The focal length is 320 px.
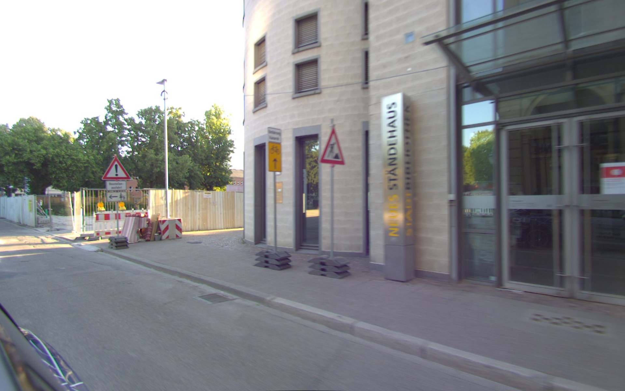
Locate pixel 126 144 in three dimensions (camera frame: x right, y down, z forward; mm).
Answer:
(-24519, -6520, 43858)

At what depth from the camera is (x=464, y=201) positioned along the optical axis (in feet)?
18.7

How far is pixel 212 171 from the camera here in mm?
70752

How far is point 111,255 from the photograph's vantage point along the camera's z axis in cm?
981

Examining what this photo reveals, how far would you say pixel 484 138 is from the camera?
18.6ft

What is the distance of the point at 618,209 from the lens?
439 cm

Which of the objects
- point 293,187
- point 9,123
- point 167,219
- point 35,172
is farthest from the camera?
point 9,123

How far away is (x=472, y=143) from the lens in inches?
231

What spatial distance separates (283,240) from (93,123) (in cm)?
5455

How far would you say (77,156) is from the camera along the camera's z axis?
37.1 meters

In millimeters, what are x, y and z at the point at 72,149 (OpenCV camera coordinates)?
(-28205, -5194, 38968)

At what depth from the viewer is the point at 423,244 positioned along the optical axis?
5.97 m

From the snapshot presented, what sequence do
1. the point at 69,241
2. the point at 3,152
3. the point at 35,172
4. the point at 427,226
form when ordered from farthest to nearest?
1. the point at 35,172
2. the point at 3,152
3. the point at 69,241
4. the point at 427,226

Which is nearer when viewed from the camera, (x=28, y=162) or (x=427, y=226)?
(x=427, y=226)

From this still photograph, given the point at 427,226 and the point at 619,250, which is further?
the point at 619,250

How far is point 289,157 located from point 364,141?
79.2 inches

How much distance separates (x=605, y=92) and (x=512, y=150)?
95.2 inches

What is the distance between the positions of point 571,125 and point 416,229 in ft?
8.99

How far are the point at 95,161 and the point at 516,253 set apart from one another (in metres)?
45.7

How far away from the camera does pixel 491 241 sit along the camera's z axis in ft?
18.7

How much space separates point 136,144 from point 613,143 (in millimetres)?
50576

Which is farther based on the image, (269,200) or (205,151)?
(205,151)

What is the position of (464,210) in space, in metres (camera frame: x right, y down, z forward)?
(2.75, 0.27, 5.70)
